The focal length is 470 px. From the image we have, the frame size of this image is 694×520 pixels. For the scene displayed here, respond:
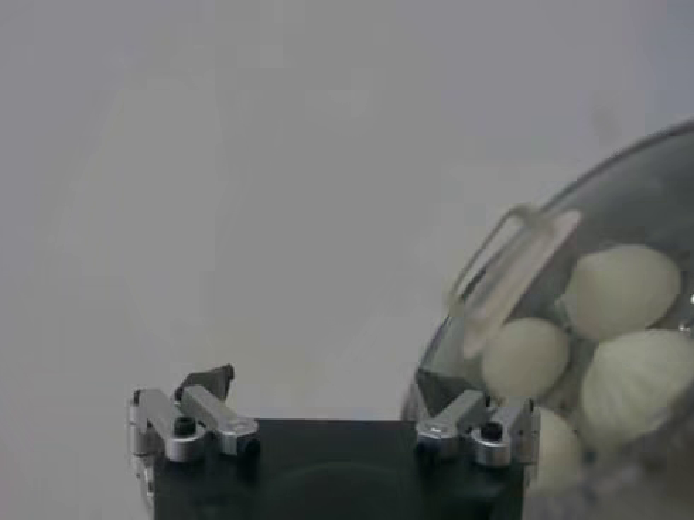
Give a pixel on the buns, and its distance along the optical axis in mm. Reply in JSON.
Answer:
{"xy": [619, 288], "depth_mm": 370}

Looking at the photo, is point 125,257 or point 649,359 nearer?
point 649,359

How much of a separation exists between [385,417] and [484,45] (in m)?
0.530

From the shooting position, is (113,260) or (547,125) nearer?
(113,260)

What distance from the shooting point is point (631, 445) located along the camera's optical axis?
0.196m

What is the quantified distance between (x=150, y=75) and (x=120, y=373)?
1.317 ft

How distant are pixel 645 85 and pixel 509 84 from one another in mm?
197

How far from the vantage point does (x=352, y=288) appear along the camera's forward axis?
0.639 metres

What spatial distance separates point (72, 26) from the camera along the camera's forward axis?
58.8 centimetres

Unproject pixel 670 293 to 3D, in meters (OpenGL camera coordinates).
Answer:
(0.231, -0.024, -0.352)

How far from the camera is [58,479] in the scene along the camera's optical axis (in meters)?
0.581

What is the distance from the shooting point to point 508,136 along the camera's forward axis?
663 mm

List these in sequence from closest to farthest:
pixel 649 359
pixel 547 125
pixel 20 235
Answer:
pixel 649 359
pixel 20 235
pixel 547 125

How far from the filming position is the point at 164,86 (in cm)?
60.5

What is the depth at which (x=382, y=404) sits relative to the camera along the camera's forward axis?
64.3 centimetres

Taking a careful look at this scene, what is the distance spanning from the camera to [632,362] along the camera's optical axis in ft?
0.914

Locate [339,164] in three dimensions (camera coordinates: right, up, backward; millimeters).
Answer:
(-11, 130, -638)

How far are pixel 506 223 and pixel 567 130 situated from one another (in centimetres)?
15.8
